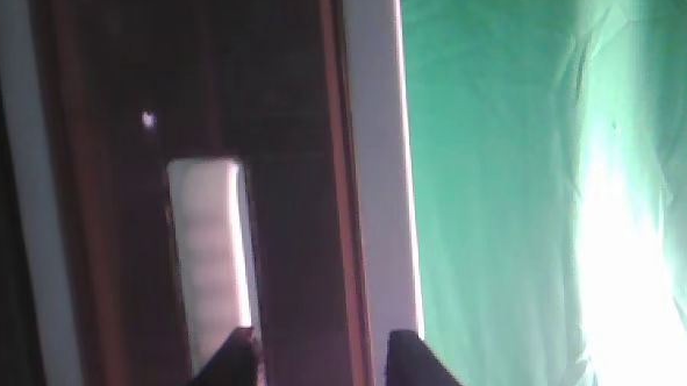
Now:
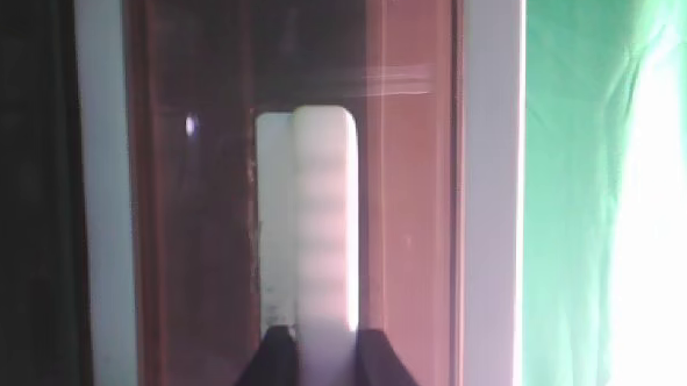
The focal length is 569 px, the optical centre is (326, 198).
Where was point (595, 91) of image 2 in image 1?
[545, 77]
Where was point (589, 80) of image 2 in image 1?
[538, 67]
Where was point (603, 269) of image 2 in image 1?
[566, 248]
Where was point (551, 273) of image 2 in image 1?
[515, 256]
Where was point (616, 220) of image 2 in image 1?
[575, 200]
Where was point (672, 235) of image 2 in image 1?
[631, 210]
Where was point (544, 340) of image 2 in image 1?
[514, 320]
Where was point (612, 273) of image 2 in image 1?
[574, 252]
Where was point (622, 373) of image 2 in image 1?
[592, 347]
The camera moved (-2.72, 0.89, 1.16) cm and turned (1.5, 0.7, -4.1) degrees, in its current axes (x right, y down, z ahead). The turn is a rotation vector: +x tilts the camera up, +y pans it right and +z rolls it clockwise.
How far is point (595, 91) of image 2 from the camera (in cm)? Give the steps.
Same point in image 1: (545, 77)
Lens distortion: small
Without the rotation = (545, 77) rotated by (-1.5, -0.7, 4.1) degrees = (543, 109)
Shift in x = 543 - 595 = -52 px
Pixels from centre = 543 - 326 = 217 px
Depth = (focal length · move right - pixels from centre · move ahead) / shift = (569 · (-2.72) - 217 · 1.16) / (-52) = (-1547.68 - 251.72) / (-52) = -1799.4 / (-52) = 34.6 cm
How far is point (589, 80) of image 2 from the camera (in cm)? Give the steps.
Same point in image 1: (538, 67)
Lens distortion: small
Without the rotation = (538, 67) rotated by (-1.5, -0.7, 4.1) degrees = (537, 98)
Shift in x = 537 - 589 = -52 px
Pixels from centre = 537 - 326 = 211 px
Depth = (focal length · move right - pixels from centre · move ahead) / shift = (569 · (-2.72) - 211 · 1.16) / (-52) = (-1547.68 - 244.76) / (-52) = -1792.44 / (-52) = 34.5 cm
